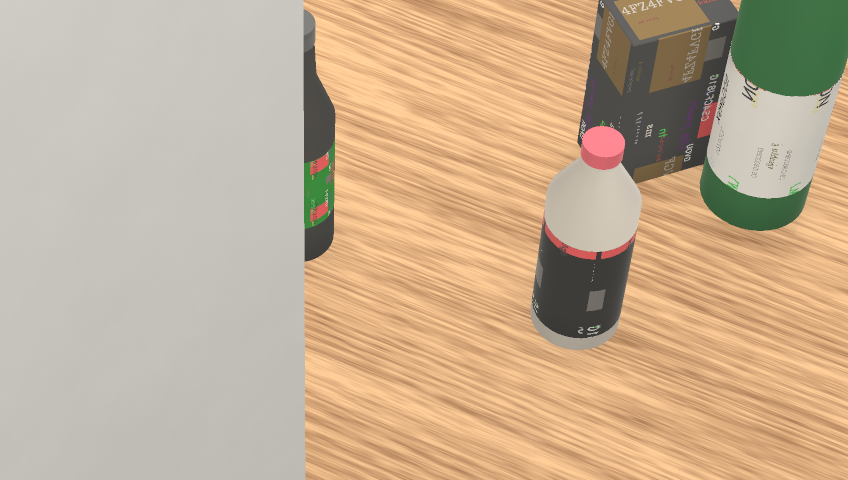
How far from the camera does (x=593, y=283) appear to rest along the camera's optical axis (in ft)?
4.663

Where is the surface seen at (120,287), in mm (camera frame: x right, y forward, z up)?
(-158, 1006, -25)

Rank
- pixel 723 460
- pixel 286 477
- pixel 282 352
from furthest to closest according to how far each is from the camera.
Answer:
pixel 723 460 → pixel 286 477 → pixel 282 352

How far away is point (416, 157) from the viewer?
5.268 feet

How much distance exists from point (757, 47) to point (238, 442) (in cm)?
50.6

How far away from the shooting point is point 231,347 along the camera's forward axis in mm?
1131

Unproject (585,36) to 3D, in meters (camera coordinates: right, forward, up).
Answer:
(0.143, 1.709, 0.180)

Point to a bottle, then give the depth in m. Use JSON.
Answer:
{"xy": [586, 245], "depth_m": 1.389}

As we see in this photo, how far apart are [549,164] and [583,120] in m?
0.046

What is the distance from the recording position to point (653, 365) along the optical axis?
1.476 m

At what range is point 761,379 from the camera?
57.96 inches

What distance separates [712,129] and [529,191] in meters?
0.157

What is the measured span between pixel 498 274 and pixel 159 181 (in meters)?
0.587

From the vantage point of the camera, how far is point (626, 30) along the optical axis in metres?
1.474

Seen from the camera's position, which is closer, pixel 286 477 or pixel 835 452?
pixel 286 477

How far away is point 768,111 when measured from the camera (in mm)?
1468

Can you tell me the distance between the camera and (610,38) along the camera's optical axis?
1.500 metres

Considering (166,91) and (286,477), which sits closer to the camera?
(166,91)
